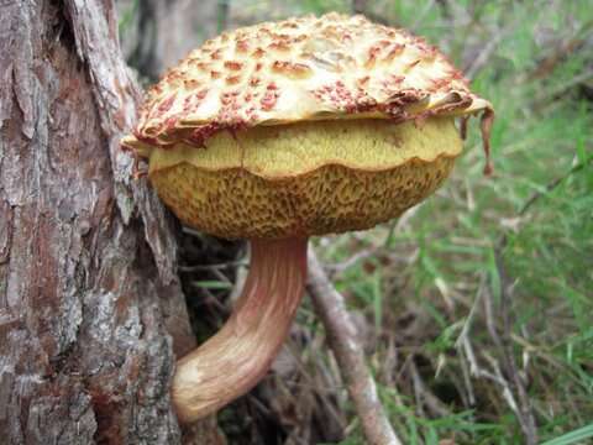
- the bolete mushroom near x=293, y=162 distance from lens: 21 cm
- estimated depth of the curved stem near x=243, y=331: 26 cm
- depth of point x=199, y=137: 21 cm
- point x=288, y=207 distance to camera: 22 cm
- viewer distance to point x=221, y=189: 22 cm
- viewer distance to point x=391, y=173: 22 cm
